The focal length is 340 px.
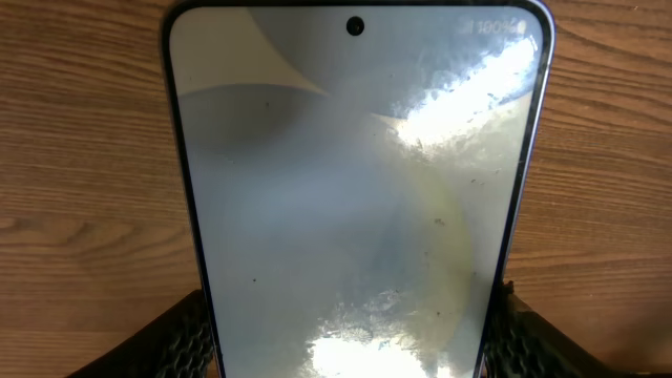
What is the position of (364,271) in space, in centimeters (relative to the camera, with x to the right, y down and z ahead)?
(0.7, 2.0, 8.5)

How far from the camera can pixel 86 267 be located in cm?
25.0

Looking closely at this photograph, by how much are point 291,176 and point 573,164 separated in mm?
240

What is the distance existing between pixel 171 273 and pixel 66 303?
93 mm

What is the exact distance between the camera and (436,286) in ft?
0.28

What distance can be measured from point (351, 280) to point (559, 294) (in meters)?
0.33

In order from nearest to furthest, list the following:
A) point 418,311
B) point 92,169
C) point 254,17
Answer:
1. point 254,17
2. point 418,311
3. point 92,169

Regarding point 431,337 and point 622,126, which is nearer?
point 431,337

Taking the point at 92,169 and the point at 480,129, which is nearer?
the point at 480,129

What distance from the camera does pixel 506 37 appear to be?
0.07 metres

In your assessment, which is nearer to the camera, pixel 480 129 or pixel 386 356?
pixel 480 129

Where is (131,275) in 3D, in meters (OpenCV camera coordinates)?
(-0.157, 0.066, 0.259)

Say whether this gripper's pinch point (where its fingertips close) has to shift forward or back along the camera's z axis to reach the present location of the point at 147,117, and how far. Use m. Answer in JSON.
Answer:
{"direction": "forward", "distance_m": 0.096}

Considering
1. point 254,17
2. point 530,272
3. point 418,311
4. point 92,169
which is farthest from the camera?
point 530,272

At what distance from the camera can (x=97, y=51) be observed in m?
0.17

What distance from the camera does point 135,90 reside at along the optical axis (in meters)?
0.18

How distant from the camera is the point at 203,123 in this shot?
0.237 feet

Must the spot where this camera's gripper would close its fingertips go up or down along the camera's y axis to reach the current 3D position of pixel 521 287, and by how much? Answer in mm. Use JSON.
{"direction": "down", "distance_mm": 56}

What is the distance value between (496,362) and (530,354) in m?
0.02

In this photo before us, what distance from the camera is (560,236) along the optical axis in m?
0.28

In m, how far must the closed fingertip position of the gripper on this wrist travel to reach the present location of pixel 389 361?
0.02

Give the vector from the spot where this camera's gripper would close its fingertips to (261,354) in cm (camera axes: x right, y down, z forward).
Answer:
(-2.0, 1.3, 0.1)

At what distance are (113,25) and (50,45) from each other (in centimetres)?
3.4

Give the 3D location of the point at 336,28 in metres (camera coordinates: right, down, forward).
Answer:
(0.000, -0.031, 0.065)

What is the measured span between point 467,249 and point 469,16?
0.05 meters

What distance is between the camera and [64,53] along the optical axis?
0.17m

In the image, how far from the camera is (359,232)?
0.08m
